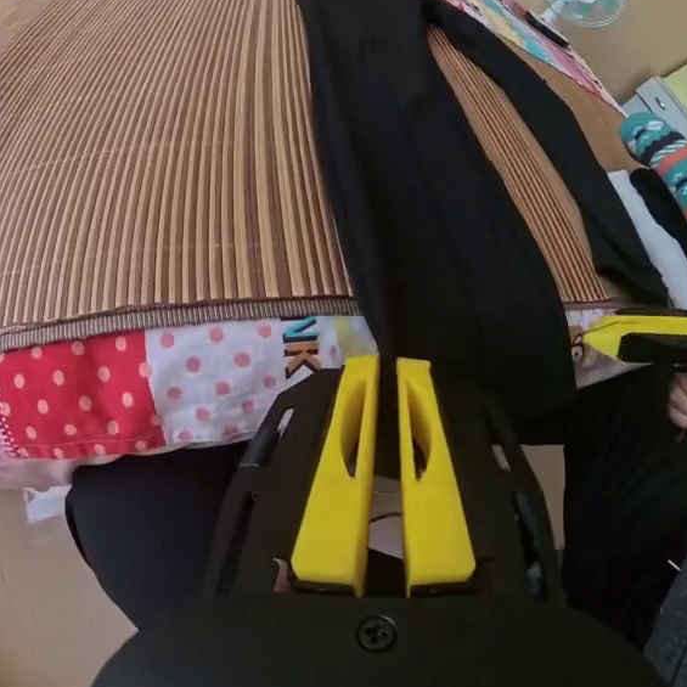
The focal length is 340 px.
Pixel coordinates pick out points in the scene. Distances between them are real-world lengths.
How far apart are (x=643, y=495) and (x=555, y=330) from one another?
31.5 centimetres

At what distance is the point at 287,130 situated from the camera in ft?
0.87

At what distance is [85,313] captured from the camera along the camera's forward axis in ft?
0.56

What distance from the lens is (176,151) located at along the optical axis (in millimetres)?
226

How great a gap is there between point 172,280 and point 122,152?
13.1cm

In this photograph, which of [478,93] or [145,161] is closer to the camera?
[145,161]

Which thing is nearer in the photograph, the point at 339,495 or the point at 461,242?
the point at 339,495

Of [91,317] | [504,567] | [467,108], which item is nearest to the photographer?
[504,567]

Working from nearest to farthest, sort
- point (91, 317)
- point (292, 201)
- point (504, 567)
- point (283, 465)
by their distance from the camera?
point (504, 567)
point (283, 465)
point (91, 317)
point (292, 201)

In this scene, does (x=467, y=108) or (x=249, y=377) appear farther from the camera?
(x=467, y=108)

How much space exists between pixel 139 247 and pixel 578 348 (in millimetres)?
407

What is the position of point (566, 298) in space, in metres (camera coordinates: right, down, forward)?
(0.241, -0.053, 0.323)

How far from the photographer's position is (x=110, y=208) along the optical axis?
0.20 meters

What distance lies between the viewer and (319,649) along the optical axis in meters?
0.04

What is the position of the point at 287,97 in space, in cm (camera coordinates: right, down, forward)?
(-6.0, -23.2, 28.1)

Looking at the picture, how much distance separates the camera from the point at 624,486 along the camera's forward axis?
1.139ft

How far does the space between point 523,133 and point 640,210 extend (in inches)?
12.66

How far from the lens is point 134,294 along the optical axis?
18.3 centimetres

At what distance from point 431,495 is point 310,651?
0.04 metres

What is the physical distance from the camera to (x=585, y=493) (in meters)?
0.39

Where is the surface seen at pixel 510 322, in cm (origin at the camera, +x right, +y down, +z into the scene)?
(13.8, -1.9, 26.4)

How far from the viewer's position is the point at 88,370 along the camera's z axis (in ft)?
0.57

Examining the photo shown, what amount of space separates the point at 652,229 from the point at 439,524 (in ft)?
2.54
